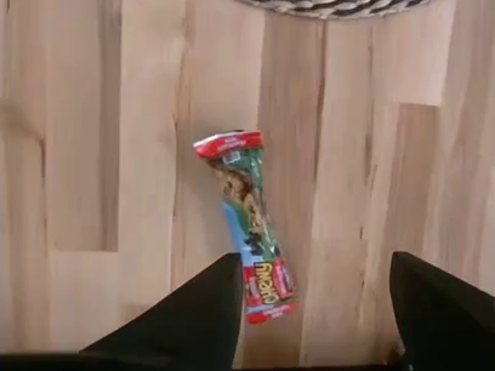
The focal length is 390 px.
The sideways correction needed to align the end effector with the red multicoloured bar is 0.027 m to the left.
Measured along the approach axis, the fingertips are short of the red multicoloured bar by 0.130 m.
